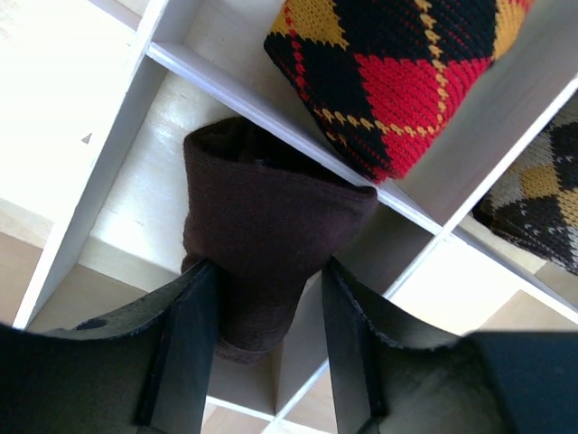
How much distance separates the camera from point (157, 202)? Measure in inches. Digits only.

6.0

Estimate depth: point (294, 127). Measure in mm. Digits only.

112

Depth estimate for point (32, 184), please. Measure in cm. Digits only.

14.5

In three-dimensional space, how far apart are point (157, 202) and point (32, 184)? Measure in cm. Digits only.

5.1

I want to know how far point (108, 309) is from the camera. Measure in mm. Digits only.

155

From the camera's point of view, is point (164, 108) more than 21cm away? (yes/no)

No.

